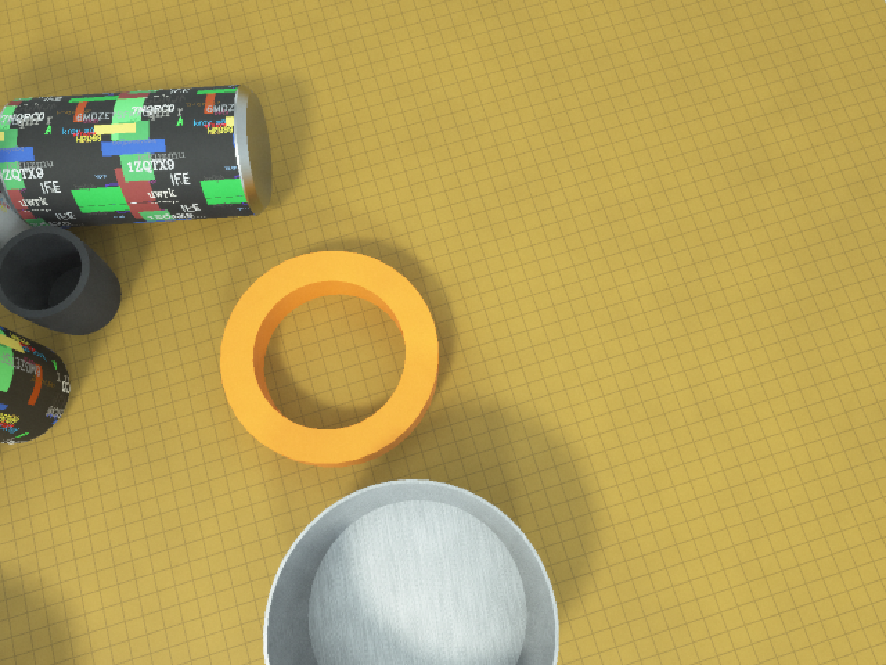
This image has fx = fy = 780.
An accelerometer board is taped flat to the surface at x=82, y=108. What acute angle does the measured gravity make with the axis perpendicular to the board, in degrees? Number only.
22
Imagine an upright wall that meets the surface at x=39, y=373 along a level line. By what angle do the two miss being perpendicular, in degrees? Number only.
90
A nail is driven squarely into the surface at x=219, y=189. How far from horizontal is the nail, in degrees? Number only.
30
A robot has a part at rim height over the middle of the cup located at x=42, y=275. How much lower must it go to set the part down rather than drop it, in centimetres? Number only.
4
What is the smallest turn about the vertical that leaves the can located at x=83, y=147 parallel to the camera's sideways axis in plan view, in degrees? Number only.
4
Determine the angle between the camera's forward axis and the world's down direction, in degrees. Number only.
14
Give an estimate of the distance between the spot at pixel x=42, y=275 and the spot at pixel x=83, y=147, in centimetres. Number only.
8
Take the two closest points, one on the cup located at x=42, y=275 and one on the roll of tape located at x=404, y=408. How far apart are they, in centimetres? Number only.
6
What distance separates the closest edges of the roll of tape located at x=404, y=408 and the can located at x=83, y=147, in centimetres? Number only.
3
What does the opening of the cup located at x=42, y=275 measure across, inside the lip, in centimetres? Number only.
4
